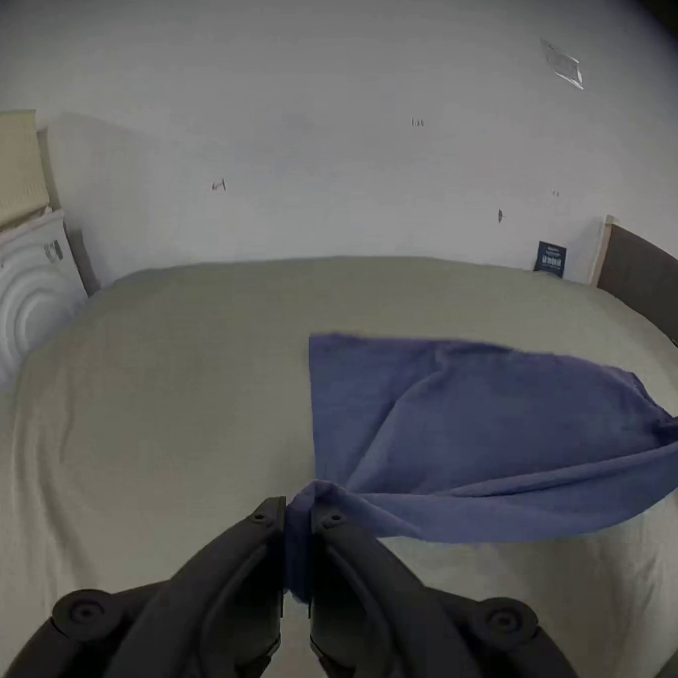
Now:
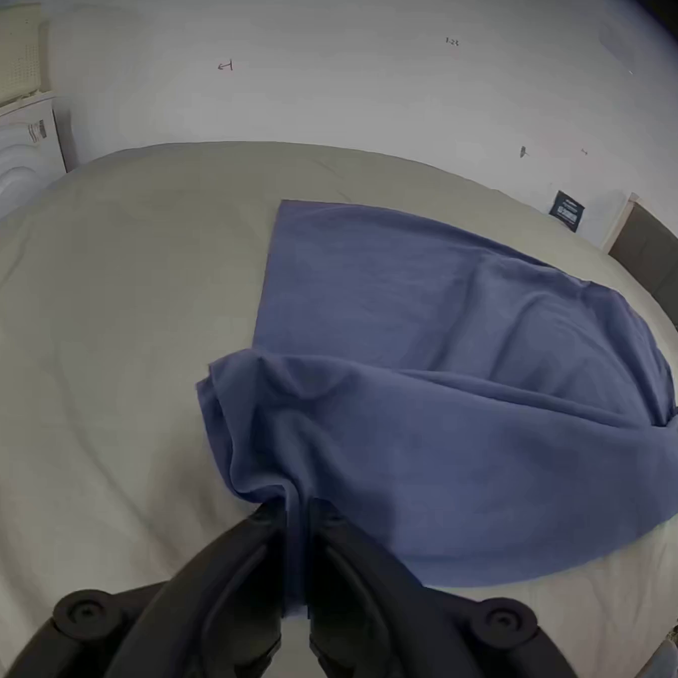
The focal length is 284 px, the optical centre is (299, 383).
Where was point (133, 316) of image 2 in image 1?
[203, 504]
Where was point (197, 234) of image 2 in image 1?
[233, 414]
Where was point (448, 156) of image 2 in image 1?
[433, 241]
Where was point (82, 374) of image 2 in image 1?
[175, 551]
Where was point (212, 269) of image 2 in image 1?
[254, 457]
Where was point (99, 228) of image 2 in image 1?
[143, 396]
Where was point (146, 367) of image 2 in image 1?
hidden
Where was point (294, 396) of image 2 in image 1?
hidden
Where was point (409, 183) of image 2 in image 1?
[401, 299]
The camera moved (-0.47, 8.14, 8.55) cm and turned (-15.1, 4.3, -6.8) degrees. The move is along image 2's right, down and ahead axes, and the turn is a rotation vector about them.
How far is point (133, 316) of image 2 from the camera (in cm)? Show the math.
In image 1: (203, 504)
Lens distortion: too large to triangulate
Depth: about 17.1 cm
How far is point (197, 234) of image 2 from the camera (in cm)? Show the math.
In image 1: (233, 414)
Lens distortion: too large to triangulate
Depth: about 23.5 cm
